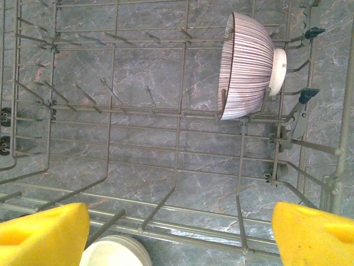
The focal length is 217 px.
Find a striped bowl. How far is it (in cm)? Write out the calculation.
Position in the image: (246, 66)
Opposite edges: (248, 114), (258, 21)
Apparent size = √((258 - 248)² + (114 - 21)²) = 94 px
Actual size ≈ 8.7 cm
Distance = focal length × actual size / apparent size = 217 × 8.7 / 94 = 20.1 cm
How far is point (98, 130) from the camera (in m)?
0.371
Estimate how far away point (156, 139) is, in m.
0.348
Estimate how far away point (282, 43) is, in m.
0.304
